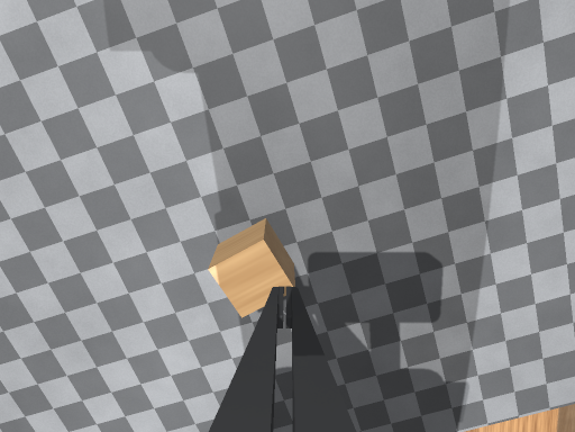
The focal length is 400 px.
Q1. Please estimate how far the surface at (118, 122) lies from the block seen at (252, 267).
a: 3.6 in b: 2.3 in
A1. a

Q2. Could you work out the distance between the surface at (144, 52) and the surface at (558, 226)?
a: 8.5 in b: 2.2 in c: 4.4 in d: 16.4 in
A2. a

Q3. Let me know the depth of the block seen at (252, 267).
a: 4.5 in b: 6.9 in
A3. b

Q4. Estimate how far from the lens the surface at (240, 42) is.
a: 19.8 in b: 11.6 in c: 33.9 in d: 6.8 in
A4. d

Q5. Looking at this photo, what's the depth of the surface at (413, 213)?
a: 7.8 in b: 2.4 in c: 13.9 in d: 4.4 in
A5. a

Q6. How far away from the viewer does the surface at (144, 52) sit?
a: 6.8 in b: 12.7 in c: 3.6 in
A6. a

